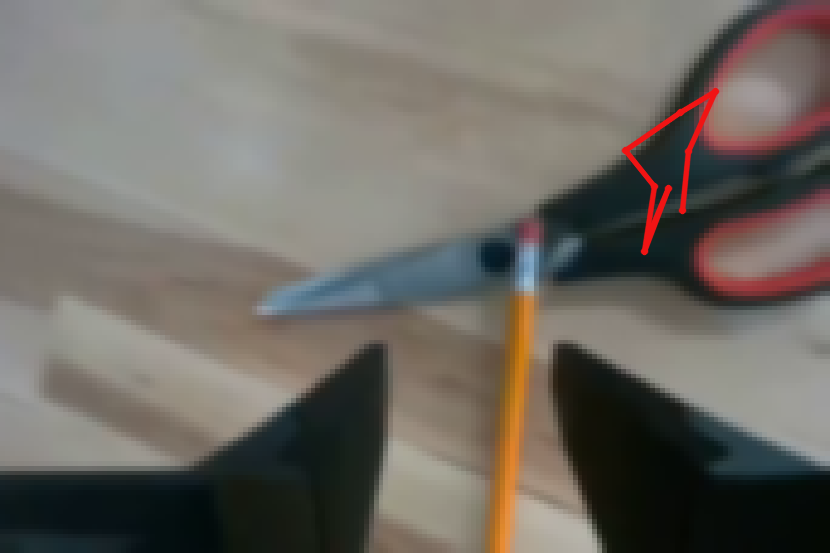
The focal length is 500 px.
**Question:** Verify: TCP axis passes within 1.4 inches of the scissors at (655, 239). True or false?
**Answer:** False

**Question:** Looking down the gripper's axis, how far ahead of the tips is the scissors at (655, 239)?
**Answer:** Roughly 1.3 inches

